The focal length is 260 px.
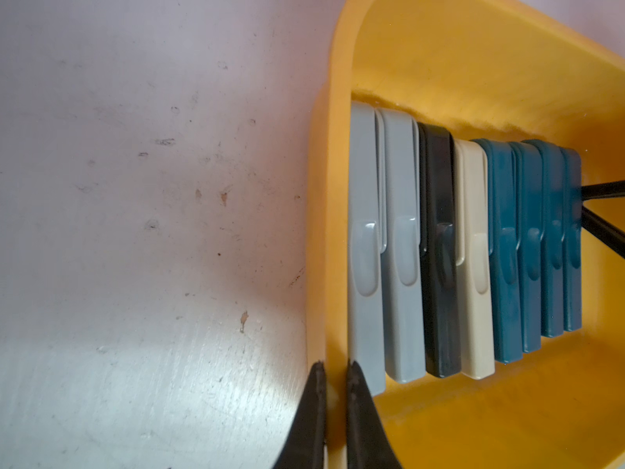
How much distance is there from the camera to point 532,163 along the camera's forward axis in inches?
6.74

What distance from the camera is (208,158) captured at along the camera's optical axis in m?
0.136

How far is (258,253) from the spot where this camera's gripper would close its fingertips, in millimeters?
74

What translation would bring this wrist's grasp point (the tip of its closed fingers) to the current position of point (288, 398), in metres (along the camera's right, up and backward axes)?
(-0.021, -0.040, -0.059)

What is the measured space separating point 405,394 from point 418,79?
19.1 centimetres

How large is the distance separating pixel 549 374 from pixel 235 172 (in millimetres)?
292

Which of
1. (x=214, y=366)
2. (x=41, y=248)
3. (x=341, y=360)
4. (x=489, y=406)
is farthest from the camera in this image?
(x=489, y=406)

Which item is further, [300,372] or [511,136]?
[511,136]

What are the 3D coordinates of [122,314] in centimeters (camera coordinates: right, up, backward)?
(-8.6, -3.4, -12.6)

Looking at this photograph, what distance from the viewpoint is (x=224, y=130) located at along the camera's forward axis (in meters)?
0.138

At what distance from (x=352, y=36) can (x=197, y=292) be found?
0.411ft

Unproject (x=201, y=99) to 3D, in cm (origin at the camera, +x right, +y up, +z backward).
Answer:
(-5.5, 6.3, -13.4)

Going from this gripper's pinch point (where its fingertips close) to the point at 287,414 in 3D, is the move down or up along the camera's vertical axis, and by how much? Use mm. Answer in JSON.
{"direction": "down", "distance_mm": 48}

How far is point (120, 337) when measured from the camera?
0.127m

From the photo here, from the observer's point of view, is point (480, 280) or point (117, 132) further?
point (480, 280)

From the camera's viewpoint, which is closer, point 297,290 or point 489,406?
point 297,290

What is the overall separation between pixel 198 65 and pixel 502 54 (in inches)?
6.21

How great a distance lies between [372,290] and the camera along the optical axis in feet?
0.410

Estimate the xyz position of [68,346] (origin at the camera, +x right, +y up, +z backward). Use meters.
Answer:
(-0.103, -0.045, -0.120)

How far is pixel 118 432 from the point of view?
0.418ft

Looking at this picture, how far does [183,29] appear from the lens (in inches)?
5.15

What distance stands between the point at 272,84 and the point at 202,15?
0.043 metres

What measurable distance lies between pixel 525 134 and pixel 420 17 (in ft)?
0.536

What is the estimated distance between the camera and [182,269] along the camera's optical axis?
0.439ft

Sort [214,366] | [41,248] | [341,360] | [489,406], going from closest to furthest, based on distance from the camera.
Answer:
[341,360]
[41,248]
[214,366]
[489,406]

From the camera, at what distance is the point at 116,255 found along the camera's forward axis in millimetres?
125

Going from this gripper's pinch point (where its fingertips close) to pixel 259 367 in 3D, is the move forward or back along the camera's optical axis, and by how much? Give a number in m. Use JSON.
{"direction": "forward", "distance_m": 0.053}
